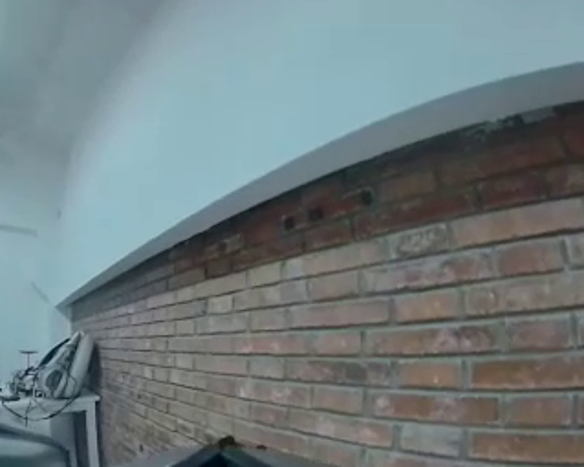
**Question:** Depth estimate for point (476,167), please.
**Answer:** 48.4 cm

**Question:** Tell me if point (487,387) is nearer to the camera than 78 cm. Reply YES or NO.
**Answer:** YES

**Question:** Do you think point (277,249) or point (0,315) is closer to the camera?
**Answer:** Point (277,249)

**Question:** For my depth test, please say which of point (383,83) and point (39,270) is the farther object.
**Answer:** Point (39,270)

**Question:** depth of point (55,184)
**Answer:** 212.3 cm

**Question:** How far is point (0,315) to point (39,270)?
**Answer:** 51.8 cm

